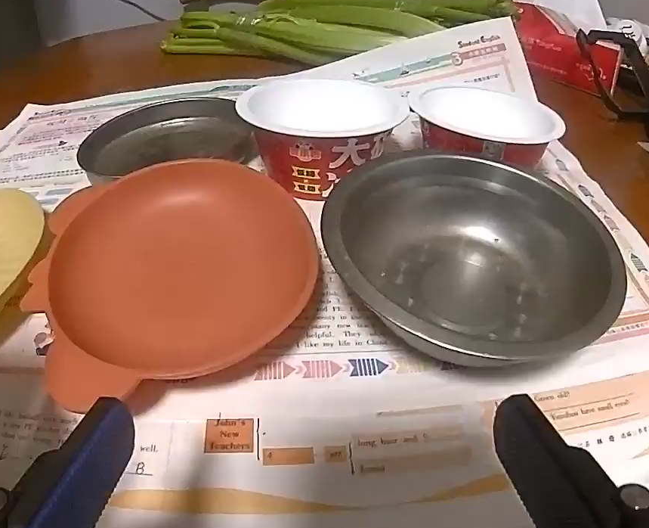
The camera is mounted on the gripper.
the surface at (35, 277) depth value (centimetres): 20.0
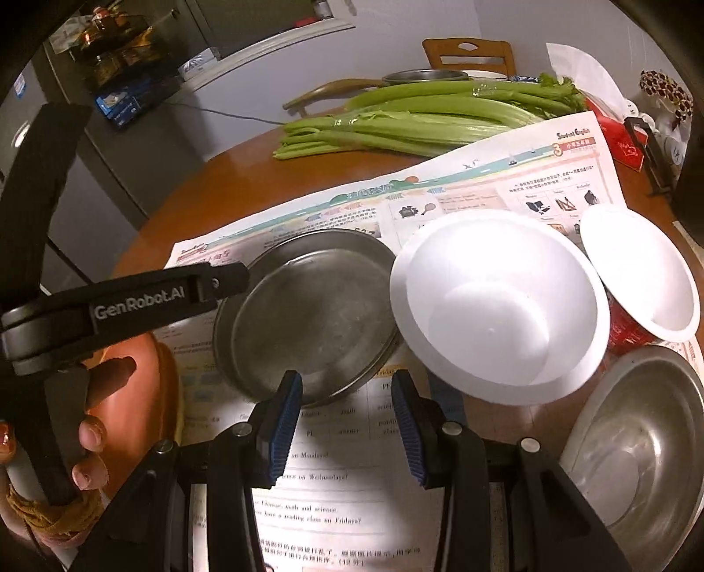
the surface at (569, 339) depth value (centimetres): 10.1
